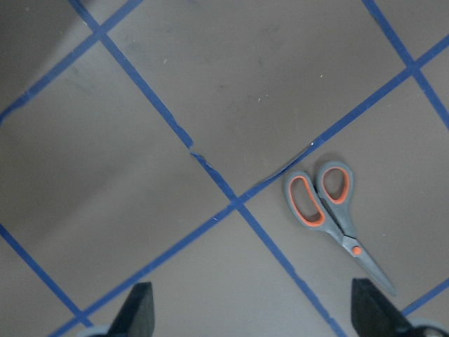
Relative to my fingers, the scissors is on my right.
